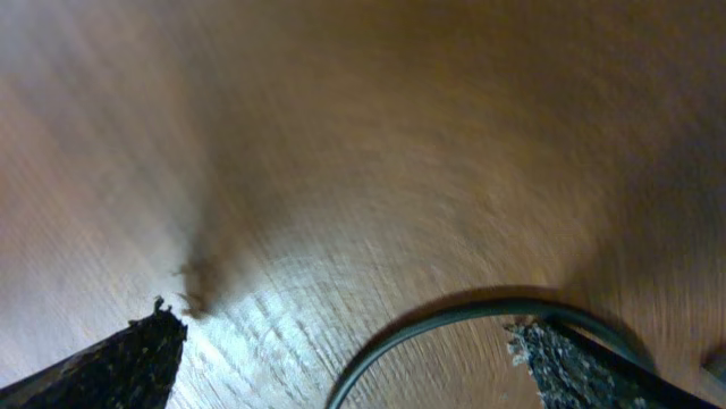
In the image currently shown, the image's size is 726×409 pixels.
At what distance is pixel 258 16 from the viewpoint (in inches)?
2.84

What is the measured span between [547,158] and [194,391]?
0.394 feet

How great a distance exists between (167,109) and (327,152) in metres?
0.036

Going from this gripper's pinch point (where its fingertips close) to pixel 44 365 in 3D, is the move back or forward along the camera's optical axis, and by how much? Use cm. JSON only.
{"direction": "forward", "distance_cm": 1.8}

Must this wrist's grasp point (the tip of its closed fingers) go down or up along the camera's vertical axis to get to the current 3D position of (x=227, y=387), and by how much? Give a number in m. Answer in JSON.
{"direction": "down", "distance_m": 0.022}

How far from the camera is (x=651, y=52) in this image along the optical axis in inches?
2.78

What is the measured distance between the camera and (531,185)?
0.270ft

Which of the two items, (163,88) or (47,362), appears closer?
(163,88)

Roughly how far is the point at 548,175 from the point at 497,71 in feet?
0.085

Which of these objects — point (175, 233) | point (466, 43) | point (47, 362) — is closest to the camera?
point (466, 43)

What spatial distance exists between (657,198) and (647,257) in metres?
0.015

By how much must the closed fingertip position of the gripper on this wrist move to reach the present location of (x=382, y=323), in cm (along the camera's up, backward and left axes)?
(0.2, -0.4, -0.6)

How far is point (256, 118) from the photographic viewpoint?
80 millimetres

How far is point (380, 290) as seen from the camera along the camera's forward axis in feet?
0.313

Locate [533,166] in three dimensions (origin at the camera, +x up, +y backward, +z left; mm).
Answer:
(9, -81, -37)

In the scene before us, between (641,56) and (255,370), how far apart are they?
0.402 feet

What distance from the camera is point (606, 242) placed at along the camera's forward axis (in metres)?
0.087

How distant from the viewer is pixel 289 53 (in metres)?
0.074

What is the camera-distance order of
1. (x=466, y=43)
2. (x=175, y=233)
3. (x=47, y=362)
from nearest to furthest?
(x=466, y=43), (x=175, y=233), (x=47, y=362)

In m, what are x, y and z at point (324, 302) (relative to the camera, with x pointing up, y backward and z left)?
(-0.026, -0.098, 0.010)

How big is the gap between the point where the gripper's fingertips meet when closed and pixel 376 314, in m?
0.007

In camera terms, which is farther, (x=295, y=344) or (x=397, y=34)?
(x=295, y=344)

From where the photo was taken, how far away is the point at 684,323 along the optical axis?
0.094m

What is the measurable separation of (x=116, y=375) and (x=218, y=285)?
32 mm

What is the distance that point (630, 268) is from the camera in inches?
3.51

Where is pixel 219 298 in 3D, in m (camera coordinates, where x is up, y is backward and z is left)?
(-0.025, -0.099, 0.039)
